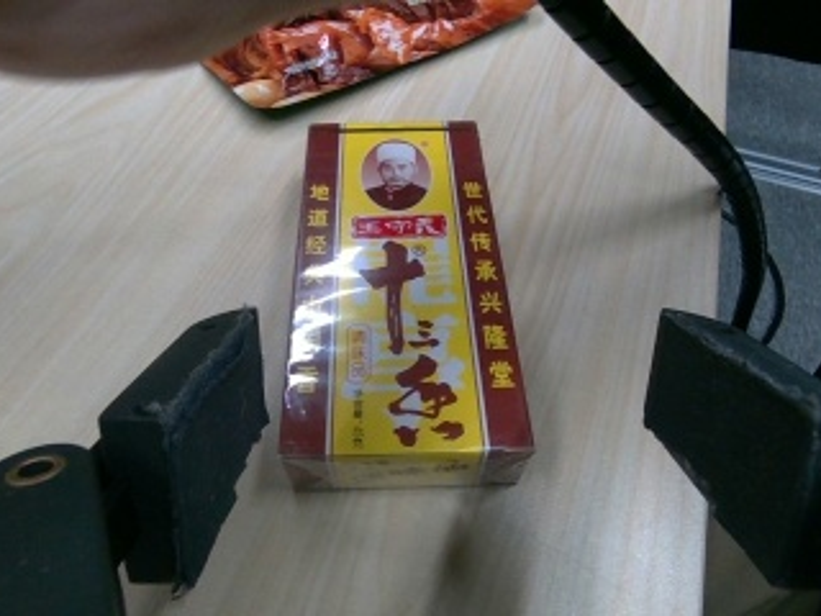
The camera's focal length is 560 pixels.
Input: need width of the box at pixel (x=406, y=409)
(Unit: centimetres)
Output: That'd be about 5.7 cm.
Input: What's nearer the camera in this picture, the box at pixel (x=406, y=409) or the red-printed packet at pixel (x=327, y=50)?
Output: The box is nearer.
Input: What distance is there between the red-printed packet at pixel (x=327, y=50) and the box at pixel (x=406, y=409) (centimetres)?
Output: About 18.2 cm apart.
